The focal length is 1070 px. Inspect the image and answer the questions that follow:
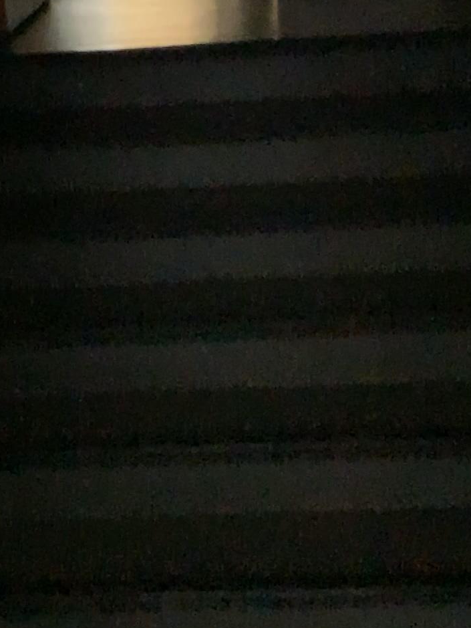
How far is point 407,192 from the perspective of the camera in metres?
2.83

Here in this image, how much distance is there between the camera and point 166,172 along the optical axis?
287 centimetres

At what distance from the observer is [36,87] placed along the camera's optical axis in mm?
3069

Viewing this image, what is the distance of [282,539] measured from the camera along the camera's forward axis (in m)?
2.28

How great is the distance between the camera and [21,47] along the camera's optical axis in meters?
3.39

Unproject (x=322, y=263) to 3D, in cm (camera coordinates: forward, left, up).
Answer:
(271, -22, 13)

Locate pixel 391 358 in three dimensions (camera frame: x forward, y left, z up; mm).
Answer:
(2581, -368, -104)

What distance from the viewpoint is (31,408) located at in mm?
2466

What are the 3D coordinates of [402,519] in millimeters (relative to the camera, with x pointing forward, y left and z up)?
(2328, -350, -431)

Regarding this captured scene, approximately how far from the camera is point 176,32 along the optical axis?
336 centimetres

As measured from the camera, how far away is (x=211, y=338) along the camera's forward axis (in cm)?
260

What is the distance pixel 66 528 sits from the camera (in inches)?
91.0
